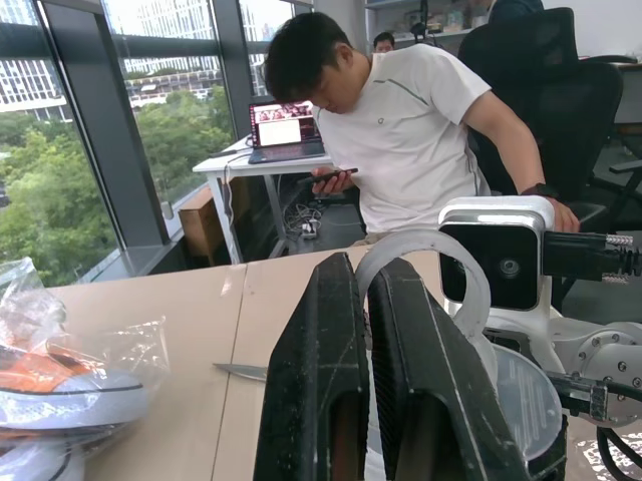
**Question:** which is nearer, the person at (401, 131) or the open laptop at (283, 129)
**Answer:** The person

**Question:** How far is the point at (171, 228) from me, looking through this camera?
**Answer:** 1594 millimetres

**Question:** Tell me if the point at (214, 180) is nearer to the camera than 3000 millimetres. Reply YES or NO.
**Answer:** YES

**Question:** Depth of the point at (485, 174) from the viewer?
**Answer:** 1087 millimetres

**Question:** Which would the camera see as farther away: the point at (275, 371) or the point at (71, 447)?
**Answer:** The point at (71, 447)

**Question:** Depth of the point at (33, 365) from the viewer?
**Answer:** 294 millimetres

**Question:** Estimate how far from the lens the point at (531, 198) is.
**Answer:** 162 millimetres

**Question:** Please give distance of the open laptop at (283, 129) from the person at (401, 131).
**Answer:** 794 millimetres

